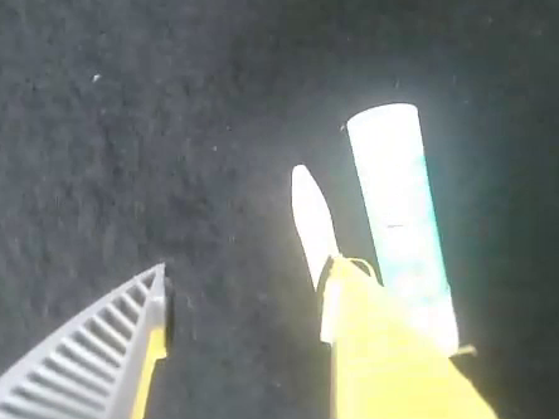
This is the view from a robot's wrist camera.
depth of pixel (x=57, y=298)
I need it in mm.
192 mm.
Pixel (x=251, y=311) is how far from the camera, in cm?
19.9 cm.
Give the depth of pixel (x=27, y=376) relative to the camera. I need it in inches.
3.6 in.
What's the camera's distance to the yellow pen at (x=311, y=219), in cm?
18.7 cm.
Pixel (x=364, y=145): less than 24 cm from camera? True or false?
True.
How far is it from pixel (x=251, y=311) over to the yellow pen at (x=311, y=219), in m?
0.040 m.
